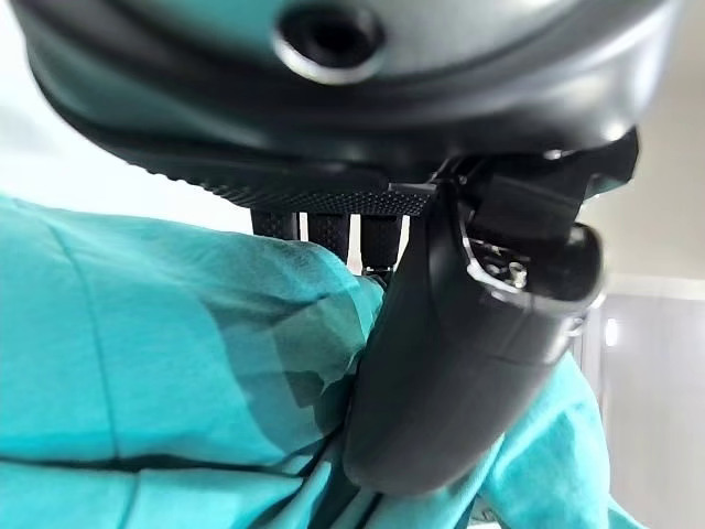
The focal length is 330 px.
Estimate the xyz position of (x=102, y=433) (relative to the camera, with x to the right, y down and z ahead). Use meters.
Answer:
(-0.058, 0.034, 0.072)

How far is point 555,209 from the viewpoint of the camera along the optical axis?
63 mm

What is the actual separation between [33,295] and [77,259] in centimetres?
1.3

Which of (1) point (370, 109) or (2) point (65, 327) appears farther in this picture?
(2) point (65, 327)

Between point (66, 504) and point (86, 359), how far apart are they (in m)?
0.028

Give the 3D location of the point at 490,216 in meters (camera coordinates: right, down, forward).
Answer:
(0.023, -0.012, 0.064)

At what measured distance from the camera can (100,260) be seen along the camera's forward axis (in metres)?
0.084

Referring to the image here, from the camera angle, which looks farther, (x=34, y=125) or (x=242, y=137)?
(x=34, y=125)

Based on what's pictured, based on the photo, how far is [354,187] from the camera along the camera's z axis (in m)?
0.070

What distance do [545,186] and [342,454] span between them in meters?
0.079

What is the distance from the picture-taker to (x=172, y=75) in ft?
0.160

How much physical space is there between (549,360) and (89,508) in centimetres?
9.4

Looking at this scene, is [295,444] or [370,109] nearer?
[370,109]

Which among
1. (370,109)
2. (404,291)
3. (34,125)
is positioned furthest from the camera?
(34,125)

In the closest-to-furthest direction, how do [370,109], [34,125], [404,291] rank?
1. [370,109]
2. [404,291]
3. [34,125]

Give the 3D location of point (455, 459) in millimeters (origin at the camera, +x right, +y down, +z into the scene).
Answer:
(21, 44, 82)

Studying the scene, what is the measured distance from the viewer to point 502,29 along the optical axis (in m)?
0.042

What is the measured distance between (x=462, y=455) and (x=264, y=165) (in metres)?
0.078

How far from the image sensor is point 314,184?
6.8cm

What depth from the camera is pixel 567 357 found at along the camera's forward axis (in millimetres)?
107

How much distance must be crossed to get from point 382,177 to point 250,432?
6.6 centimetres

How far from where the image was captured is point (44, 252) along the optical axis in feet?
0.256

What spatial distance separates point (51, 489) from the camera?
0.063 metres
